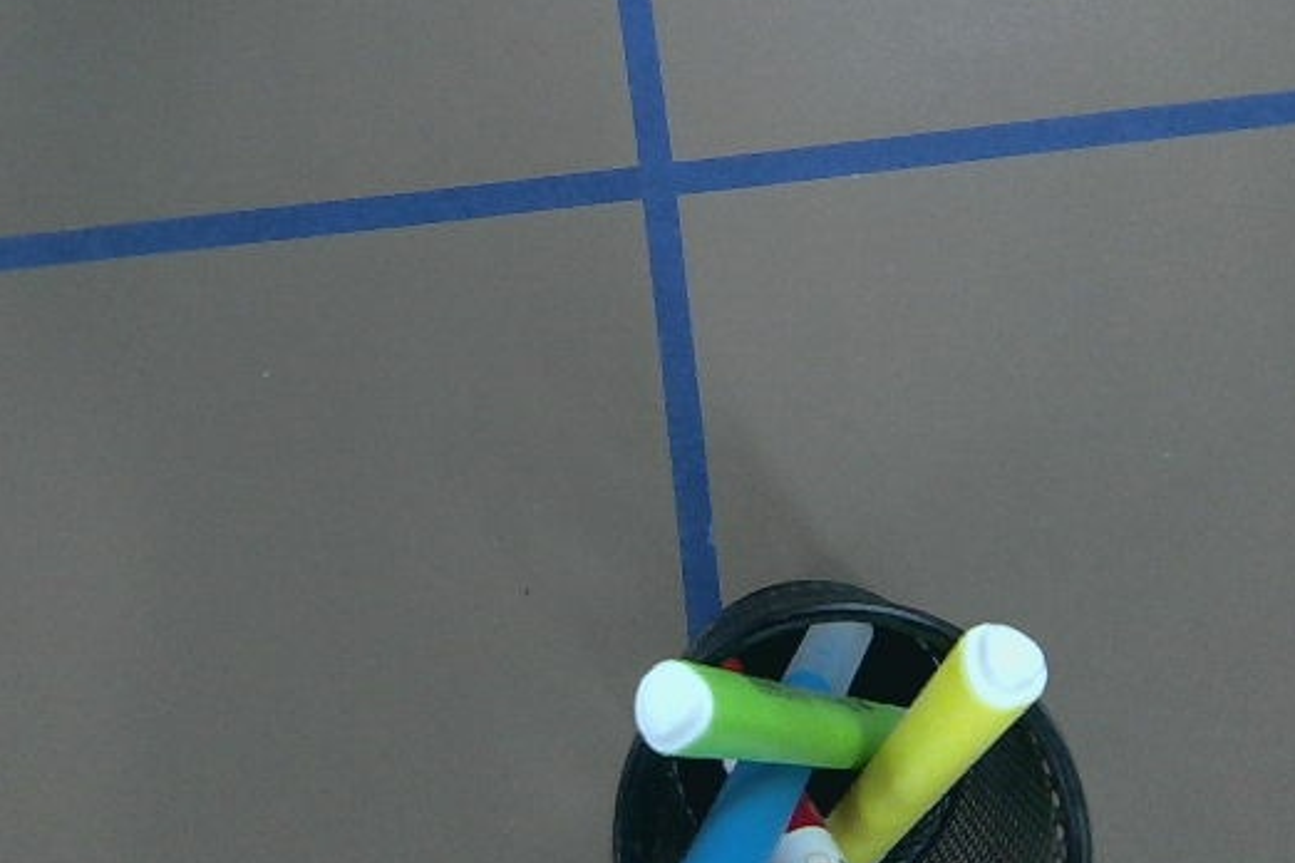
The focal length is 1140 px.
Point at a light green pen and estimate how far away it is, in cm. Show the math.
Position in the image: (698, 712)
Opposite edges: (757, 759), (773, 684)
Apparent size = sqrt((773 - 757)**2 + (759 - 684)**2) = 77 px
Physical size ~ 1.4 cm
Depth = focal length * physical size / apparent size = 1140 * 1.4 / 77 = 20.7 cm
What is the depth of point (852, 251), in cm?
33.3
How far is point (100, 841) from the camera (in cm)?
31.3
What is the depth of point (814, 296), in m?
0.331
